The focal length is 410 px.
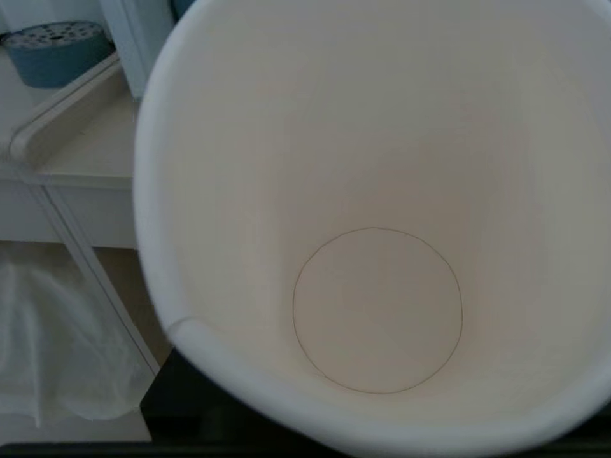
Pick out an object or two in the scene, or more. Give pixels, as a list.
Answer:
- cup (375, 191)

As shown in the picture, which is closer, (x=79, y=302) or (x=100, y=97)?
(x=100, y=97)

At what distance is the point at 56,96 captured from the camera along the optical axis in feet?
1.511

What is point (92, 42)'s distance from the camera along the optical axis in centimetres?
55.5

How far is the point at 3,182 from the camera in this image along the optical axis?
1.401 ft

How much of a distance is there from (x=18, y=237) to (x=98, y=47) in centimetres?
26.4

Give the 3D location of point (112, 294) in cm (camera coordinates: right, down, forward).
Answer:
(-24.1, 8.3, 54.2)

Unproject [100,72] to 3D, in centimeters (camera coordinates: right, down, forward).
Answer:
(-24.2, -18.7, 51.4)

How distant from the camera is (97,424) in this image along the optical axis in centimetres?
83.1

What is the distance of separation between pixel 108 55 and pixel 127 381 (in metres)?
0.530

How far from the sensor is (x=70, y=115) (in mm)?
449

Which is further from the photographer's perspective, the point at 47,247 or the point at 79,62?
the point at 47,247

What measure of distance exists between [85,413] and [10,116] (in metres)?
0.529

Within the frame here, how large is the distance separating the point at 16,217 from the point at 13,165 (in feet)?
0.286

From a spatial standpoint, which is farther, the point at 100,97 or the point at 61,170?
the point at 100,97

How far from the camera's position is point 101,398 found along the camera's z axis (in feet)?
2.476

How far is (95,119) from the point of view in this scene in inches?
18.88

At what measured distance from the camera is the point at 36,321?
0.732 m
